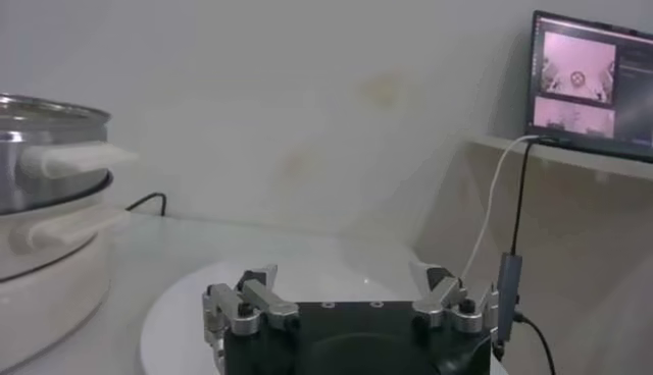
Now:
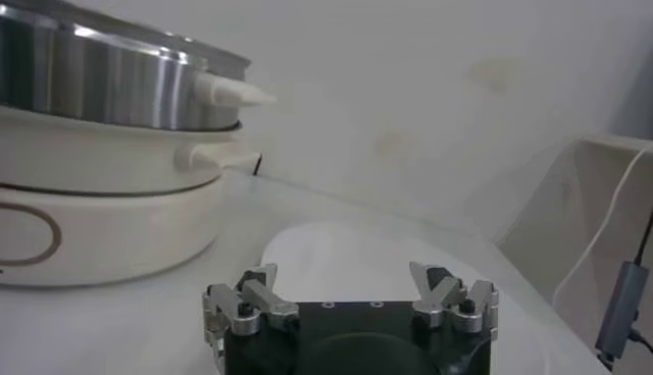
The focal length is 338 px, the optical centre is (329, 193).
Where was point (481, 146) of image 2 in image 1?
[381, 156]
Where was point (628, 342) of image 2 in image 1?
[513, 324]
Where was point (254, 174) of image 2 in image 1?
[161, 215]
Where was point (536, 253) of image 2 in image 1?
[447, 247]
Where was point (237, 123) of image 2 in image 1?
[105, 180]
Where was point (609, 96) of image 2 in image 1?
[484, 98]
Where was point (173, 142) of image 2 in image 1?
[7, 226]
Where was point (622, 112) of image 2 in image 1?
[497, 111]
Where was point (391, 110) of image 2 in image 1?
[291, 133]
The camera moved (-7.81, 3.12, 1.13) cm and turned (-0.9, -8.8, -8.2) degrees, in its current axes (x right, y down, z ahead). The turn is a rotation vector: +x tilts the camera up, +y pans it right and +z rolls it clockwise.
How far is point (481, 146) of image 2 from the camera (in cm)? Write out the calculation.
Same point in image 1: (381, 156)
Lens distortion: small
With the camera's turn undone = (381, 156) rotated by (0.9, 8.8, 8.2) degrees = (441, 161)
Parallax in x = 441 − 481 = -40 px
Pixels from centre = 441 − 329 = 112 px
Depth = (focal length × move right − pixels from centre × move ahead) / parallax = (338 × (-7.81) − 112 × 1.13) / (-40) = (-2639.78 − 126.56) / (-40) = -2766.34 / (-40) = 69.2 cm
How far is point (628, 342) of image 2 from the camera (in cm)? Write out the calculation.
Same point in image 1: (513, 324)
Lens distortion: small
With the camera's turn undone = (513, 324) rotated by (0.9, 8.8, 8.2) degrees = (562, 362)
Parallax in x = 562 − 628 = -66 px
Pixels from centre = 562 − 329 = 233 px
Depth = (focal length × move right − pixels from centre × move ahead) / parallax = (338 × (-7.81) − 233 × 1.13) / (-66) = (-2639.78 − 263.29) / (-66) = -2903.07 / (-66) = 44.0 cm
